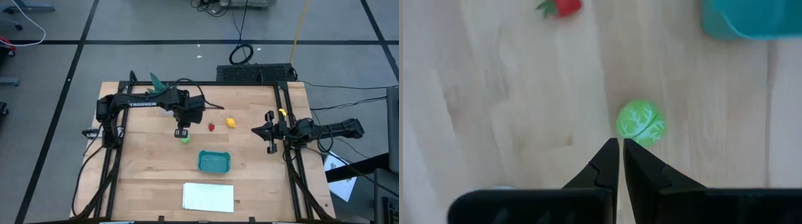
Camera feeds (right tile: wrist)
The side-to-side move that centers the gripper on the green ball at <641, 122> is 2.6 cm to the right.
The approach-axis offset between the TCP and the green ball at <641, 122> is 8.8 cm.
